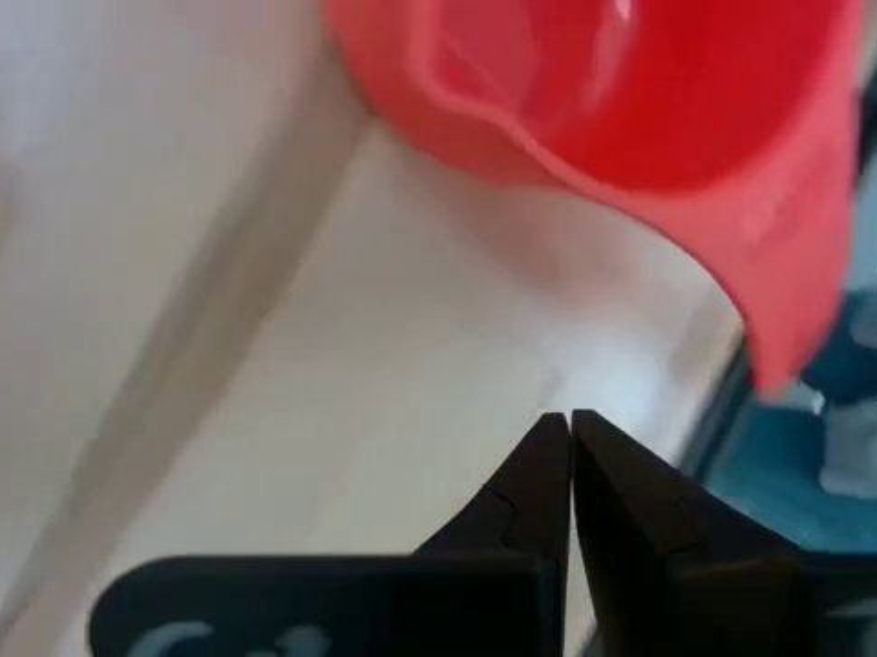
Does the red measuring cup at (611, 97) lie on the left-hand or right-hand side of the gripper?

Right.

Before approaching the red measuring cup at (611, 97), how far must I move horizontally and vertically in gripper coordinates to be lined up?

Right: 0.011 metres, up: 0.060 metres.

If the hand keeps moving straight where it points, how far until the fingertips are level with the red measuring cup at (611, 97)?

0.039 metres.

